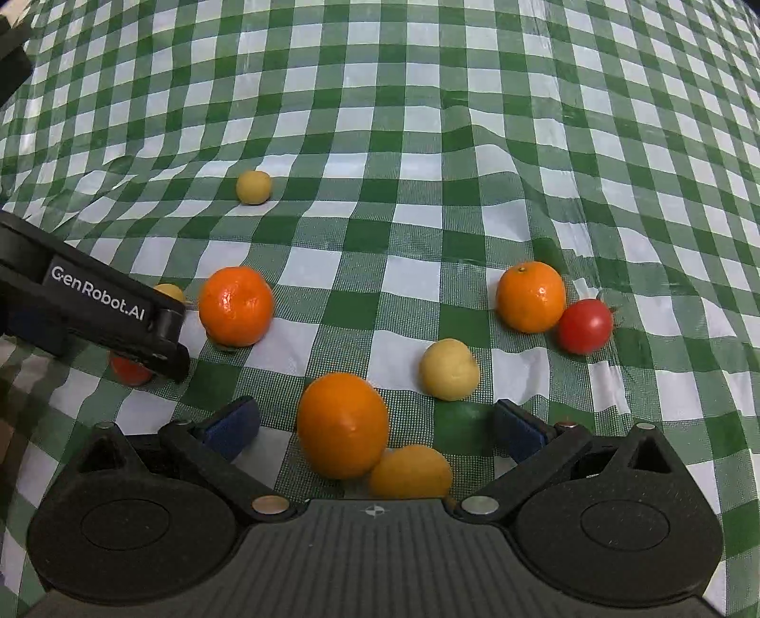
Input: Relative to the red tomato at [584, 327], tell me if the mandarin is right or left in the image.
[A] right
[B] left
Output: B
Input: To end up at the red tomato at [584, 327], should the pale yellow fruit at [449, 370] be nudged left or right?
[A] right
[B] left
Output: A
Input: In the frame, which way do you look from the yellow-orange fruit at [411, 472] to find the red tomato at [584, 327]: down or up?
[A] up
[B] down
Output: A
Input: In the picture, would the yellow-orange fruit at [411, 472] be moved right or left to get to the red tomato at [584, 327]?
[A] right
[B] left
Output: A
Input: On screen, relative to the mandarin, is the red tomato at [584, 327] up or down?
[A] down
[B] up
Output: B
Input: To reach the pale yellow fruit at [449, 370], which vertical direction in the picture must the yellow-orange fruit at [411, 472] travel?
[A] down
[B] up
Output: B
